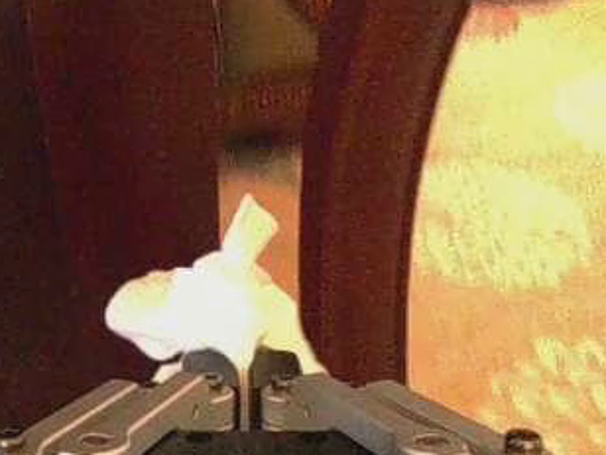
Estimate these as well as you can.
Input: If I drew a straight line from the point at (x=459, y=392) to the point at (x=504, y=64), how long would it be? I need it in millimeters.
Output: 975 millimeters
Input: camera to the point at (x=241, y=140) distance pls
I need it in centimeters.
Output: 138.8 centimeters
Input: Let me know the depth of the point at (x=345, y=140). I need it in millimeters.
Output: 434 millimeters
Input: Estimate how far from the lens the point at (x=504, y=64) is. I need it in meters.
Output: 1.703 meters
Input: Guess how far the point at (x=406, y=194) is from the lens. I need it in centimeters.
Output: 47.2 centimeters
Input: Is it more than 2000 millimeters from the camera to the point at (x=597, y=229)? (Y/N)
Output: N
